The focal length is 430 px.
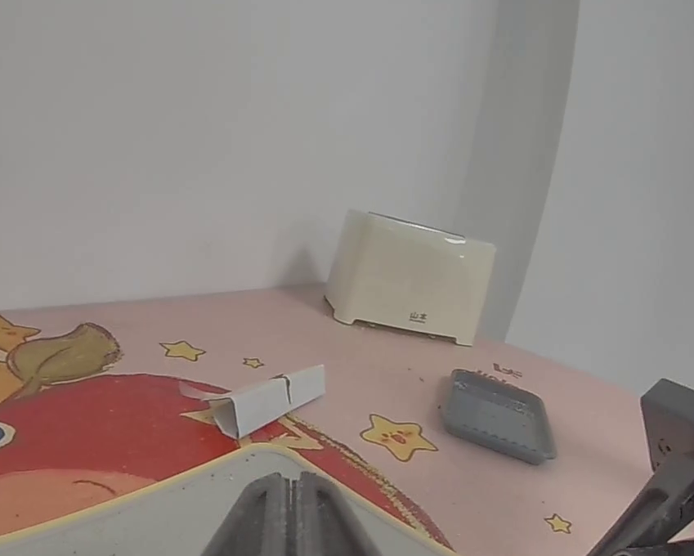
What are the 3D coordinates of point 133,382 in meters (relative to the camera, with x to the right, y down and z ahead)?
(-0.159, 0.081, 0.293)

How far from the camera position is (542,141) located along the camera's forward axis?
1.343m

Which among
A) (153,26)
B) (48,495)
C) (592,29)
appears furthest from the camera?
(592,29)

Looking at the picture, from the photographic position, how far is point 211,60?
45.7 centimetres

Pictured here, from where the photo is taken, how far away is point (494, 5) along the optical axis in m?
1.475

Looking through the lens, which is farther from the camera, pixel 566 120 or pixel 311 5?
pixel 566 120

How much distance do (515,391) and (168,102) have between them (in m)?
0.502

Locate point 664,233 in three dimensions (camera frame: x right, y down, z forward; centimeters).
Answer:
(100.6, -13.0, 120.2)

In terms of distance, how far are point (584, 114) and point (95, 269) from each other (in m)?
1.424

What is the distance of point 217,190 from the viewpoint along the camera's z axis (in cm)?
53.1

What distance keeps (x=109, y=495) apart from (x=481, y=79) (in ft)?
5.550

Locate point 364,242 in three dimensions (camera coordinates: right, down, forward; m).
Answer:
(0.024, -0.049, 0.599)

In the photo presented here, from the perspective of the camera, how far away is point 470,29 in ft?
4.196

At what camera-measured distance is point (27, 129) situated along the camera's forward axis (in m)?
0.297

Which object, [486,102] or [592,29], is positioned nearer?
[592,29]

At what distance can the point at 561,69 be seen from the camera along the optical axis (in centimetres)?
129.3

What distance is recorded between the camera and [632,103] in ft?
3.901

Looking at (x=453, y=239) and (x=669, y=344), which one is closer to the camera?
(x=453, y=239)

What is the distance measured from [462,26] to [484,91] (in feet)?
1.284

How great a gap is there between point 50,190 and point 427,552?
1.355ft

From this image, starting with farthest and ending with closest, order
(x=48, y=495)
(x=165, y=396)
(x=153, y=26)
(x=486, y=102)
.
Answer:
(x=486, y=102)
(x=153, y=26)
(x=165, y=396)
(x=48, y=495)

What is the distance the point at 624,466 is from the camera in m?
0.368

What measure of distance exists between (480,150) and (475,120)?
11.1cm
